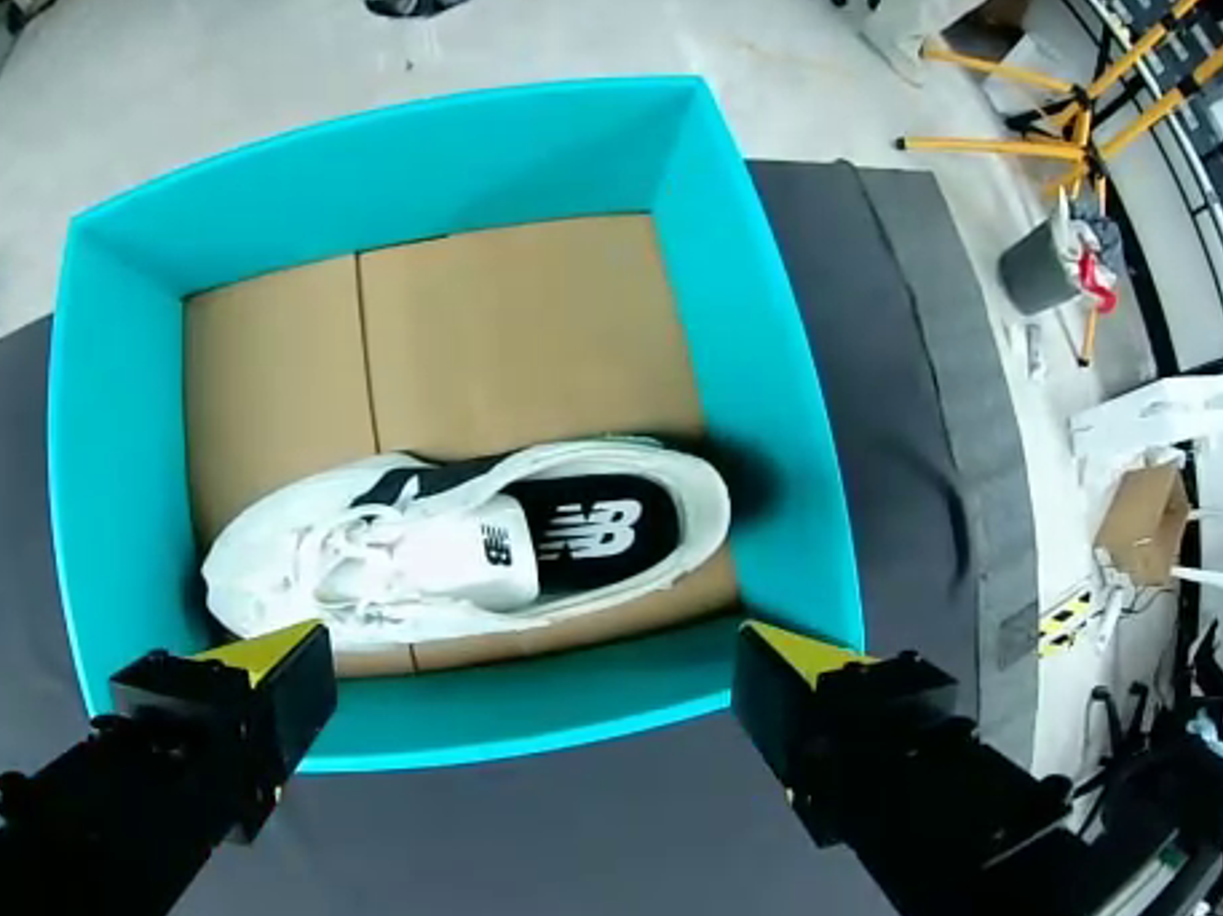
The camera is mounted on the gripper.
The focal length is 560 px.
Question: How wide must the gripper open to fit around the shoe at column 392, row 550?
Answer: 82 millimetres.

